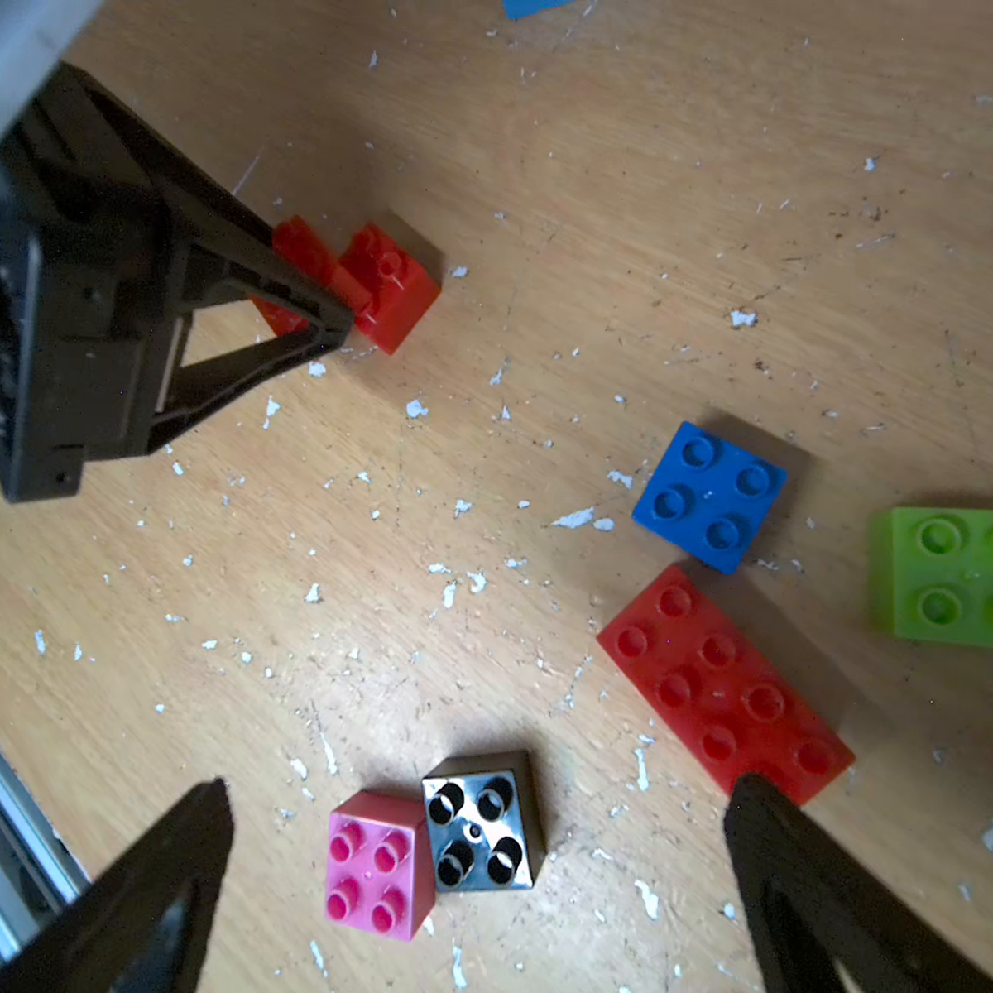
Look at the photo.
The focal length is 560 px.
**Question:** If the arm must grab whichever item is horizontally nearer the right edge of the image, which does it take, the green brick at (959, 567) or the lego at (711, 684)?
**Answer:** the green brick

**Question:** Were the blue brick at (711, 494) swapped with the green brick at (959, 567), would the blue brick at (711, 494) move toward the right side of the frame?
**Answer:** yes

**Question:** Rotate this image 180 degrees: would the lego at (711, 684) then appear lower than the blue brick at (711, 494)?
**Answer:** no

